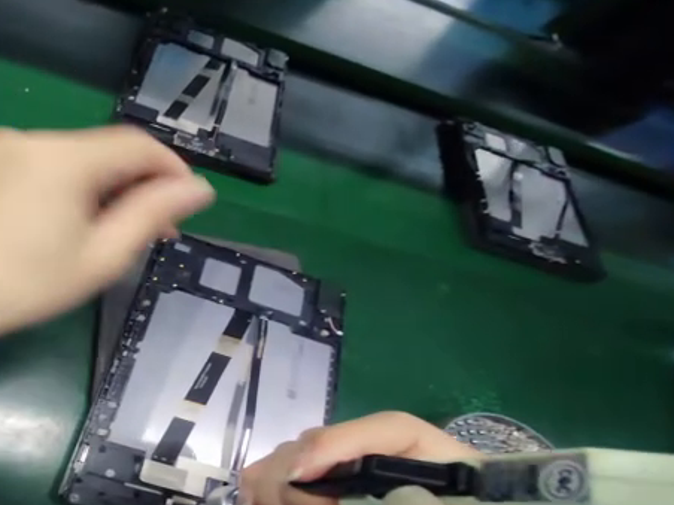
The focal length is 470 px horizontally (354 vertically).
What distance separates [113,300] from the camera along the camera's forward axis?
0.903 ft

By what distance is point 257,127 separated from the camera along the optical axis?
0.494m

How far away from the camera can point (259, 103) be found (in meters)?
0.524

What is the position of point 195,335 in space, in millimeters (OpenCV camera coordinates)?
(-75, 65, 293)

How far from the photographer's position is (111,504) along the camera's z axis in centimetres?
19.8

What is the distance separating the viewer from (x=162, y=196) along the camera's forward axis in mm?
176

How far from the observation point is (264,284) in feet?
1.182

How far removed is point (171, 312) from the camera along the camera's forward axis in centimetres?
29.2

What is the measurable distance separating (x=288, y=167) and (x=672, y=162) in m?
0.853

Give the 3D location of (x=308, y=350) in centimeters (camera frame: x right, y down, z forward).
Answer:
(-1.2, 8.6, 34.6)

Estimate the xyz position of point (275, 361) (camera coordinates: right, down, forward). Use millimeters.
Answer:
(-30, 91, 322)

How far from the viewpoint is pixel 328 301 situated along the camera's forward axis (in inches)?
15.22

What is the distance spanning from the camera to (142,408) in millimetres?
238
